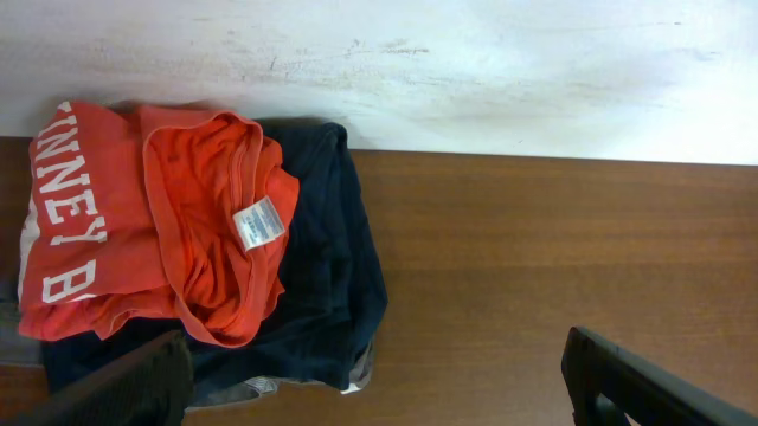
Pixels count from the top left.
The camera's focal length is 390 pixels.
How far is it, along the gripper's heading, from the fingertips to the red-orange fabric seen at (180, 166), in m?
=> 0.232 m
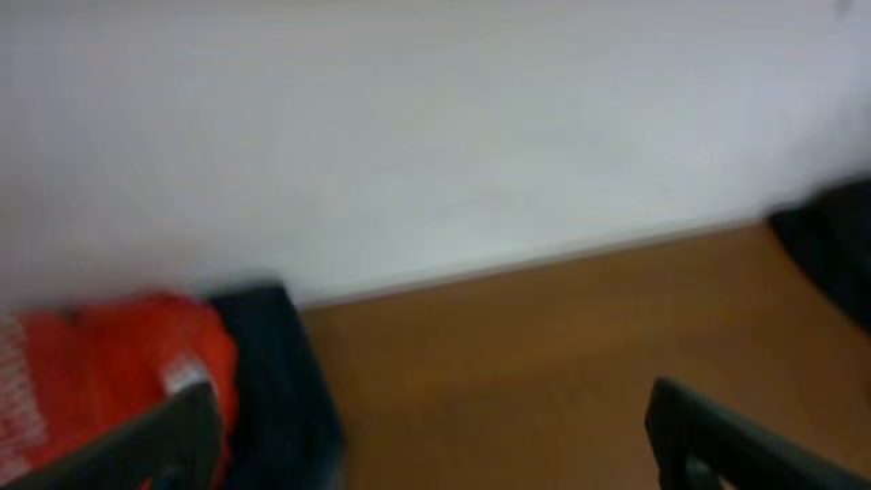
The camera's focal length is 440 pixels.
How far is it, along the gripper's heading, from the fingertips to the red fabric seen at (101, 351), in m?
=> 0.231 m
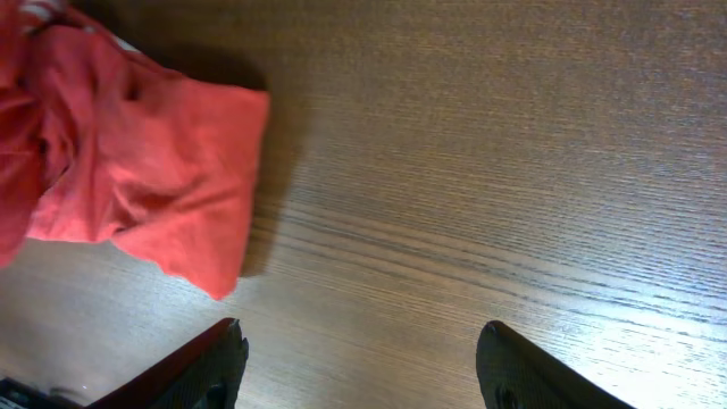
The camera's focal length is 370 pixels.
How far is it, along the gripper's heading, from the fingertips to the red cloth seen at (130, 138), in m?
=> 0.144 m
